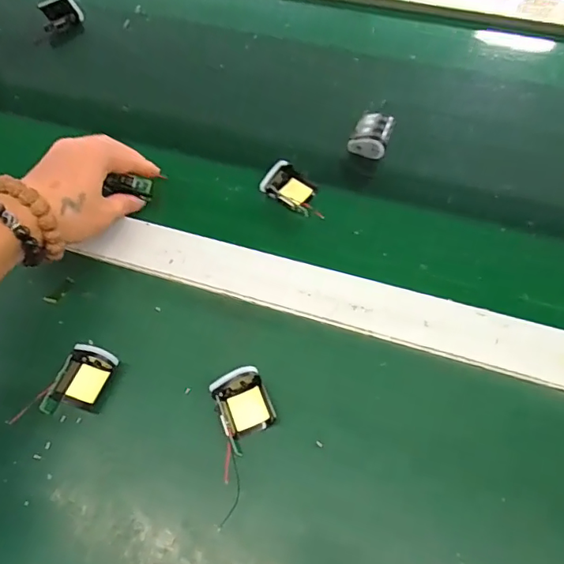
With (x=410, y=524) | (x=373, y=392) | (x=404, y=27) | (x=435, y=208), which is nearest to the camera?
(x=410, y=524)

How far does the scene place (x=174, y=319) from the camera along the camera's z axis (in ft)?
1.305

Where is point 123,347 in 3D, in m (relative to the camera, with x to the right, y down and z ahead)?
(-0.123, 0.050, 0.393)

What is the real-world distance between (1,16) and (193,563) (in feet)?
2.112

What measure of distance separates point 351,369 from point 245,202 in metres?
0.195

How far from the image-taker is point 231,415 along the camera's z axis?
0.359 metres

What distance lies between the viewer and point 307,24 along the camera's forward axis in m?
0.599

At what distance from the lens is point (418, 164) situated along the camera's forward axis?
497 mm

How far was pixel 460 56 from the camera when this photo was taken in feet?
1.868

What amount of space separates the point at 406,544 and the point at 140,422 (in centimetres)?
19.6

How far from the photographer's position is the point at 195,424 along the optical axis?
360 mm

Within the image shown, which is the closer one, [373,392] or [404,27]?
[373,392]

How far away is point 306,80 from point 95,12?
0.946ft

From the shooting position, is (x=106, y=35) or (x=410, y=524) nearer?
(x=410, y=524)

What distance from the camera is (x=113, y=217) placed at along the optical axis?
0.423 meters

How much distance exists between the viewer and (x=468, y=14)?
0.595 metres

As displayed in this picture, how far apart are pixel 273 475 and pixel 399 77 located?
0.452 m

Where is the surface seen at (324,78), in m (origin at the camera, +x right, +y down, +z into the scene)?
(0.048, -0.232, 0.579)

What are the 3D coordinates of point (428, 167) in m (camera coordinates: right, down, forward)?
(0.143, -0.112, 0.494)

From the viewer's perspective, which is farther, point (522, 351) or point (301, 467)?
point (522, 351)

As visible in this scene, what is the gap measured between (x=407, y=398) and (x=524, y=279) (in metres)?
0.153

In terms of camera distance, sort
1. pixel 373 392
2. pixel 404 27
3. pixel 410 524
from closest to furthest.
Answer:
pixel 410 524 → pixel 373 392 → pixel 404 27

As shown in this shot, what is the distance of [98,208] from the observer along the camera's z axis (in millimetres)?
402
